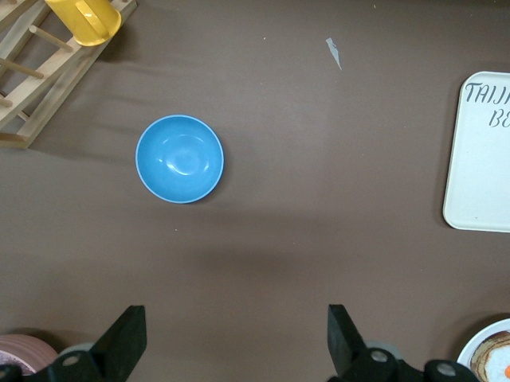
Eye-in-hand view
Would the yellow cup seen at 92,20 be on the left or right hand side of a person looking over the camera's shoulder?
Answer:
left
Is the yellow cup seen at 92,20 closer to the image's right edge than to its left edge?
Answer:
no
